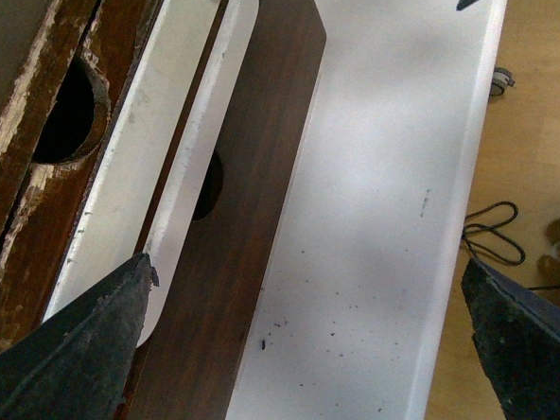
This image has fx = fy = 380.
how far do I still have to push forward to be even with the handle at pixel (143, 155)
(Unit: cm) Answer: 6.1 cm
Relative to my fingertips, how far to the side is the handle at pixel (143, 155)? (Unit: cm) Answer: Left: 6.0 cm
